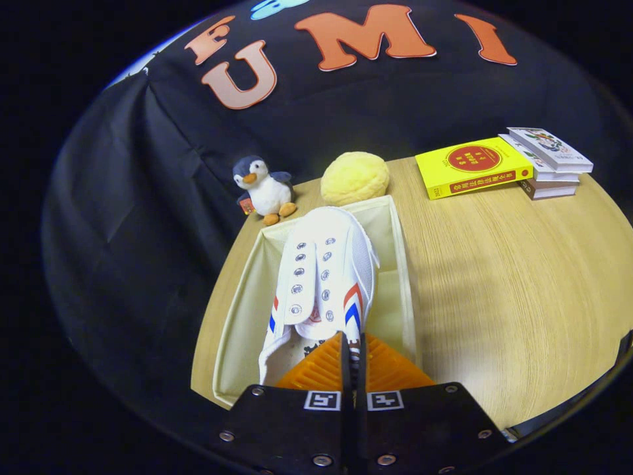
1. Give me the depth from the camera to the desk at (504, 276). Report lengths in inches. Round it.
9 inches.
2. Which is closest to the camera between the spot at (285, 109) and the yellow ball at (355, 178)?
The yellow ball at (355, 178).
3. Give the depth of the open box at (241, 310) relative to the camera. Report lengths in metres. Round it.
0.24 metres.
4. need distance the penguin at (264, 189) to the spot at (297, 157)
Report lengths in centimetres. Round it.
30 centimetres.
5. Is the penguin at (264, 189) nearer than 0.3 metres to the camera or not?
Nope.
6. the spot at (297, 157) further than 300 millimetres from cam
Yep.
